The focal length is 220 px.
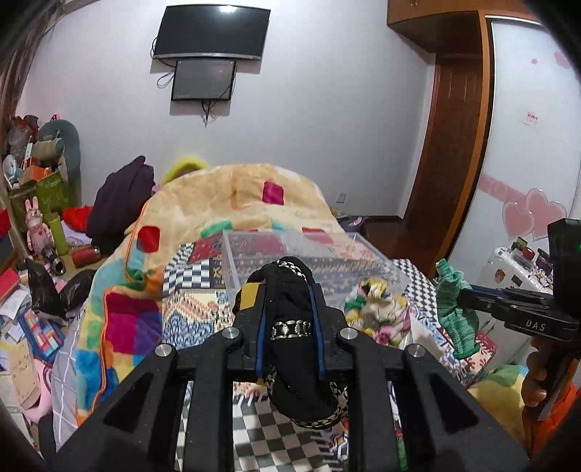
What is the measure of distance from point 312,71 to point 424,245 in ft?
6.31

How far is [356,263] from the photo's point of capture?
438mm

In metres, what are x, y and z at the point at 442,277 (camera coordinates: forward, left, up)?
(0.181, -0.149, -0.042)

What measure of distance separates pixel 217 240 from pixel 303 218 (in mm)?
375

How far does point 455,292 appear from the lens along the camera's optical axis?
17.0cm

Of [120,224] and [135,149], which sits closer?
[120,224]

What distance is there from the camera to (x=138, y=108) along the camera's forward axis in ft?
3.47

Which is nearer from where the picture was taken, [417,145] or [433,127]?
[433,127]

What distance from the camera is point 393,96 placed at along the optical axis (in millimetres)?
1618

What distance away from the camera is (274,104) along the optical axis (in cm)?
139.0

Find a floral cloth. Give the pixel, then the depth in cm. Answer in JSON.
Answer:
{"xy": [377, 308], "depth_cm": 21.9}

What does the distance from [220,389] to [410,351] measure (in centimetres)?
6.4

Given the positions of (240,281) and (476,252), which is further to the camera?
(476,252)

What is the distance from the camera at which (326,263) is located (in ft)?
1.46

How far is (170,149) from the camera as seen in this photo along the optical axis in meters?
1.30

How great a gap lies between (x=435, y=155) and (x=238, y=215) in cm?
207.6

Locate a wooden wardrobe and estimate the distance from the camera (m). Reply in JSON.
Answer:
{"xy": [454, 144], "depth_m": 1.546}

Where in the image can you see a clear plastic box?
(254,251)

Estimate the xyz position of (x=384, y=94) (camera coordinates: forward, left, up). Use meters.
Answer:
(1.588, -0.829, 1.248)

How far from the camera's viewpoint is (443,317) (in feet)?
0.59

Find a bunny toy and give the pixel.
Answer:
(36,225)

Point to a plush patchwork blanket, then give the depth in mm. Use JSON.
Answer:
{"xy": [225, 203], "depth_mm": 732}
